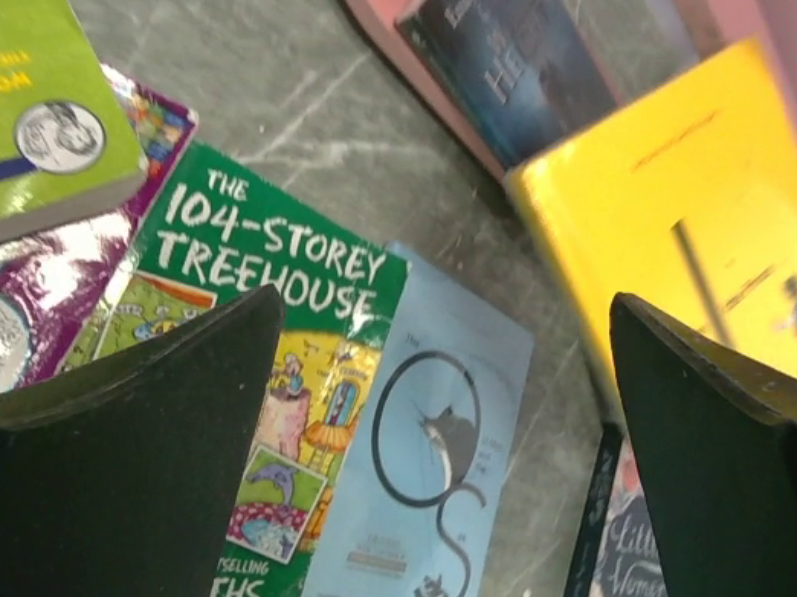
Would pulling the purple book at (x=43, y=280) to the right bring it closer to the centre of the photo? yes
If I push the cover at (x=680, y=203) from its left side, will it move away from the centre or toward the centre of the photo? away from the centre
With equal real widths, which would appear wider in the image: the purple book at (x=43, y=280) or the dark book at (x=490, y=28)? the purple book
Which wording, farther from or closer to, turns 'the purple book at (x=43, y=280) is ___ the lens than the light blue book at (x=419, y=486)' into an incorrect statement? farther from
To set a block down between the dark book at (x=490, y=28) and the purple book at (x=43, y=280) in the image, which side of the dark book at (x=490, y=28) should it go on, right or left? left
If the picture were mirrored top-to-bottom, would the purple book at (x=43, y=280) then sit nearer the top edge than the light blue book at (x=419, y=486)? no
